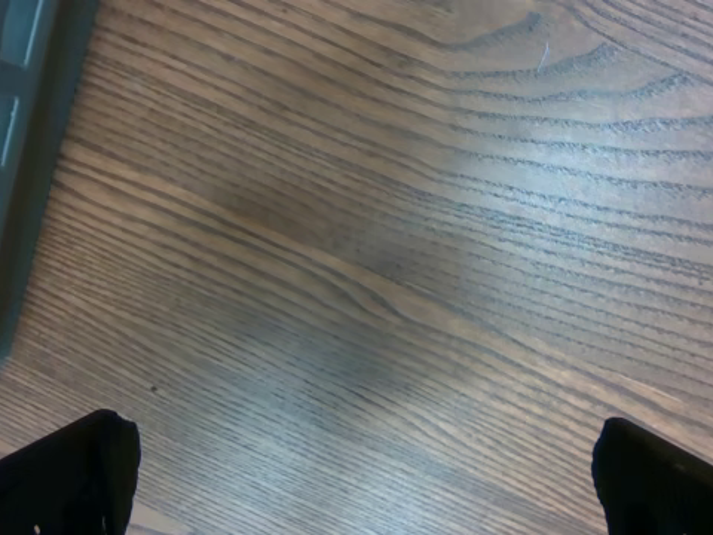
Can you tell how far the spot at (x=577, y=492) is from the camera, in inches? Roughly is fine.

9

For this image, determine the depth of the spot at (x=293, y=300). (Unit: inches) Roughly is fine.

9

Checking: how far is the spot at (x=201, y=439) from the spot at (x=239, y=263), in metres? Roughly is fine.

0.09

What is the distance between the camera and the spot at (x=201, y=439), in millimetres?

237

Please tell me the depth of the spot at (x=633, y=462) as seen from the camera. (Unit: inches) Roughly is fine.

3

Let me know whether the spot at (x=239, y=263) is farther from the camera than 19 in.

Nope

